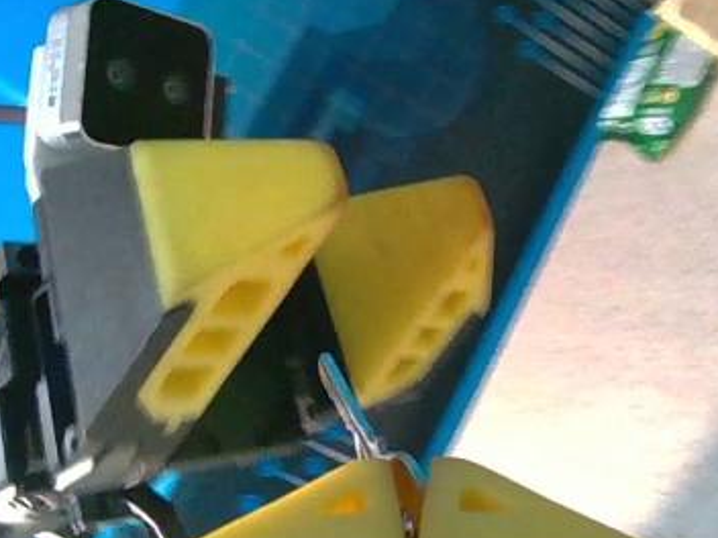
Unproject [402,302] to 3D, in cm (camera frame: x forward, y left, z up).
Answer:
(20.1, -1.1, -0.8)

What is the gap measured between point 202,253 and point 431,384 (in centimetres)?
68.4

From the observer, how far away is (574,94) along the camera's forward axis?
0.83 meters

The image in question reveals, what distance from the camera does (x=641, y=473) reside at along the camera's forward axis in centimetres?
47.7

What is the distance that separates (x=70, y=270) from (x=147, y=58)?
0.09 meters

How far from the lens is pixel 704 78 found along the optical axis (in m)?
0.61

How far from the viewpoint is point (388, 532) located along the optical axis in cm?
7.4

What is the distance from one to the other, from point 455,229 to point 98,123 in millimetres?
96

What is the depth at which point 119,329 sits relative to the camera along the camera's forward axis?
0.486 ft

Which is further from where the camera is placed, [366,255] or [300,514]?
[366,255]

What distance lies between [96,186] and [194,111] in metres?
0.08

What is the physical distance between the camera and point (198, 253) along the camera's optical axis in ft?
0.46

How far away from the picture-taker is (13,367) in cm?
18.0

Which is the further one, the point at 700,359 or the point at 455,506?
the point at 700,359

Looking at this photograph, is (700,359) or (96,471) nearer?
(96,471)

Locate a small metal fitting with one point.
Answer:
(347, 404)

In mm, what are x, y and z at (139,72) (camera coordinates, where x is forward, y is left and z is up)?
(220, 60, 54)

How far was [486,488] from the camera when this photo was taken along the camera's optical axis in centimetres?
8.4
